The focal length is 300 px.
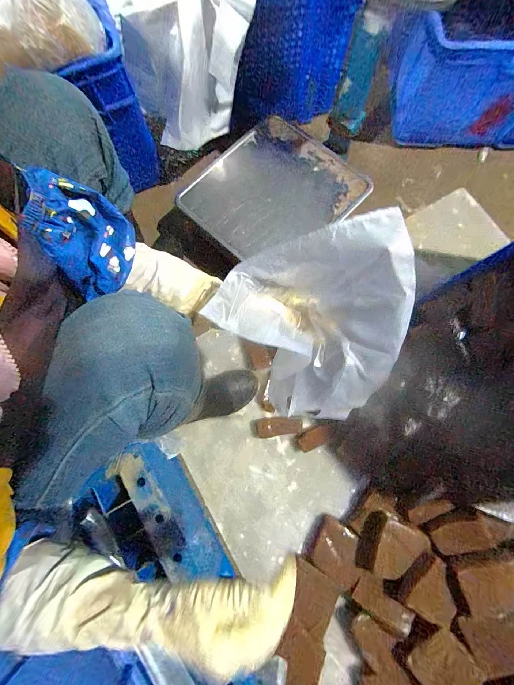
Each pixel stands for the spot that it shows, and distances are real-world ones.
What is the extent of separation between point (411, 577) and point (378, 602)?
0.245 feet

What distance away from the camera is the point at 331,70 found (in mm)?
664

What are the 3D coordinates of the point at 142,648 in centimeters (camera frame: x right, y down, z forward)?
(-17.0, 45.4, 43.8)

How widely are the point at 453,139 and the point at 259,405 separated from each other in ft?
2.843

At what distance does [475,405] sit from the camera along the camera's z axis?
57.3cm

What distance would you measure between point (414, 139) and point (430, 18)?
28.4cm

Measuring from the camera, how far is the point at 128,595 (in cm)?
26.5

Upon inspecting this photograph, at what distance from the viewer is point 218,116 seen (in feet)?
2.312

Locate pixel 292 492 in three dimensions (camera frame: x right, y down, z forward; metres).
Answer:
(0.075, 0.319, 0.627)

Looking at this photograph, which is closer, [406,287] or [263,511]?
[406,287]

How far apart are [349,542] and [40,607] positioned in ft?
1.671

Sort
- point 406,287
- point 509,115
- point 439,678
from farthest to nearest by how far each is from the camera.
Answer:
point 509,115 > point 439,678 > point 406,287

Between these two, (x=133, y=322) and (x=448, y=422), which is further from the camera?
(x=448, y=422)

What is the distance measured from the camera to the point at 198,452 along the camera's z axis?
2.142 feet

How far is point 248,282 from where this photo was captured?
1.117 feet

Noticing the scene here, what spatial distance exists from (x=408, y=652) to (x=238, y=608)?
0.493 m

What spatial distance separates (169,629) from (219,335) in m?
0.526

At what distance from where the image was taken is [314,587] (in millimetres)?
555

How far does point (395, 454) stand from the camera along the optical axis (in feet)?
1.967

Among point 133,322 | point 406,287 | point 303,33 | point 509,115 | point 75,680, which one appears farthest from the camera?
point 509,115

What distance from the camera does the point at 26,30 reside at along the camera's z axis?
1.415 feet

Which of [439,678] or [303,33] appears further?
[303,33]

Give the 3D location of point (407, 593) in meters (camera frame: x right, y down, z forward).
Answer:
(0.266, 0.443, 0.522)
